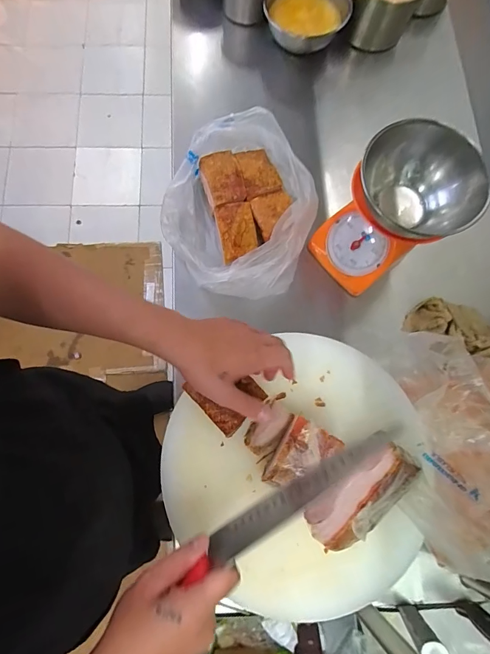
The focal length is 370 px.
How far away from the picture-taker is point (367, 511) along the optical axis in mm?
415

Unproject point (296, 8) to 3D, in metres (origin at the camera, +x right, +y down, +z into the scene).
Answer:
(0.103, -0.651, 0.808)

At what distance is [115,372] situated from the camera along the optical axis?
144.3 cm

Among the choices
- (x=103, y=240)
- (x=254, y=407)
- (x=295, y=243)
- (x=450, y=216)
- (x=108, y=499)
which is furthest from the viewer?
(x=103, y=240)

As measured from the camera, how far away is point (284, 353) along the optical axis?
442mm

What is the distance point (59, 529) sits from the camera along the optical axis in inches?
10.72

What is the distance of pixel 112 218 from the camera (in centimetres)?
164.9

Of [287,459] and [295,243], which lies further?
[295,243]

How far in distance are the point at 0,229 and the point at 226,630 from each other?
1.126m

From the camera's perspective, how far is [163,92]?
1.853 m

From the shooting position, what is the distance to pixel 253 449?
19.04 inches

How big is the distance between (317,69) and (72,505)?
922 mm

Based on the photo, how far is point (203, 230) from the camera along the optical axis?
685 millimetres

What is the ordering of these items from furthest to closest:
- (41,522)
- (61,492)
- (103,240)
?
(103,240) → (61,492) → (41,522)

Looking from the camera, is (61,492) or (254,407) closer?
(61,492)

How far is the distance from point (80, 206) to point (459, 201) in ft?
5.105

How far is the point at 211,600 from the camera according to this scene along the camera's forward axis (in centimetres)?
31.7

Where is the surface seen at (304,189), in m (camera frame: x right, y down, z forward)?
(0.095, -0.223, 0.631)

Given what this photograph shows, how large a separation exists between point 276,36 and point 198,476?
2.786 feet

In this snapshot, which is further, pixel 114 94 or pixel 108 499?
pixel 114 94

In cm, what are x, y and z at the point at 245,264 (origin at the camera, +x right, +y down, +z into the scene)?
(-0.2, -9.3, 57.8)

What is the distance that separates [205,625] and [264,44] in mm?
1016

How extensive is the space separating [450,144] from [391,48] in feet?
1.574
